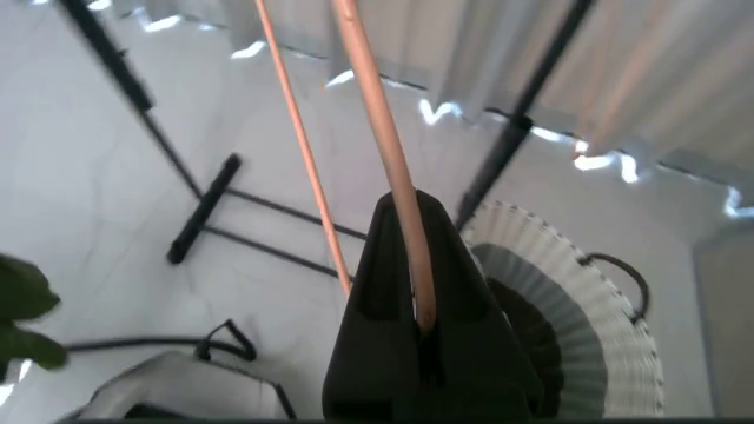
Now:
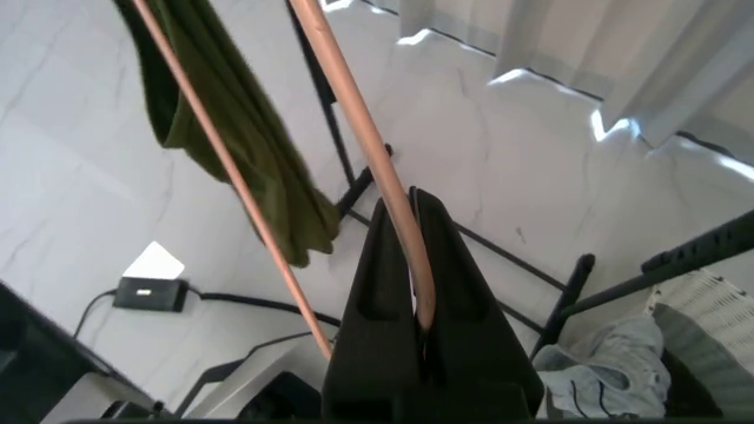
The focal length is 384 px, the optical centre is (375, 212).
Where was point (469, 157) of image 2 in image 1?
[318, 155]
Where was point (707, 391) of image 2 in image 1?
[538, 310]
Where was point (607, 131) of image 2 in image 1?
[434, 114]
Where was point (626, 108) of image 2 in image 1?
[442, 93]
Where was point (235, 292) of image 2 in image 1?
[78, 342]
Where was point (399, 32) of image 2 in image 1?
[232, 46]
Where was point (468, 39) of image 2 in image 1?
[302, 47]
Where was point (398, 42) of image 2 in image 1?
[234, 56]
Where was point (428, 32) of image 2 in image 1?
[262, 44]
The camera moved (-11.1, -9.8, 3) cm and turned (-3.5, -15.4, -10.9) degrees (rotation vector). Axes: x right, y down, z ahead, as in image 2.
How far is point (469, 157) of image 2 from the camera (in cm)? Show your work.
In image 1: (318, 155)
Lens distortion: small
Without the rotation = (318, 155) rotated by (3.5, 15.4, 10.9) degrees = (435, 131)
Shift in x = 435 - 469 = -34 px
Pixels from centre = 435 - 375 = 60 px
Depth = (focal length × move right - pixels from centre × move ahead) / shift = (384 × (-11.1) - 60 × 3) / (-34) = (-4262.4 - 180) / (-34) = -4442.4 / (-34) = 130.7 cm
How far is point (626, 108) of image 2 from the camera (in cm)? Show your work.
In image 1: (442, 93)
Lens distortion: small
Without the rotation = (442, 93) rotated by (3.5, 15.4, 10.9) degrees = (586, 81)
Shift in x = 586 - 626 = -40 px
Pixels from centre = 586 - 375 = 211 px
Depth = (focal length × move right - pixels from centre × move ahead) / shift = (384 × (-11.1) - 211 × 3) / (-40) = (-4262.4 - 633) / (-40) = -4895.4 / (-40) = 122.4 cm
